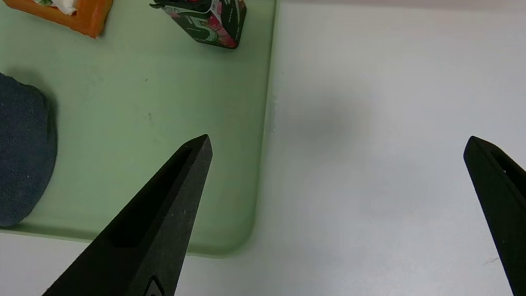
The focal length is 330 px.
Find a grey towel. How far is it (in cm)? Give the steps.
Pixel: (17, 132)
Opposite edges: (17, 81), (17, 223)
Size in the image = 223 − 81 = 142 px
Physical size ≈ 12.1 cm
Distance = focal length × physical size / size in the image = 330 × 12.1 / 142 = 28.1 cm
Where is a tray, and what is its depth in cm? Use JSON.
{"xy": [147, 88], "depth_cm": 30.2}
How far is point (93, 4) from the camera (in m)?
0.278
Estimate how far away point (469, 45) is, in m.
0.293
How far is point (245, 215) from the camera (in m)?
0.288
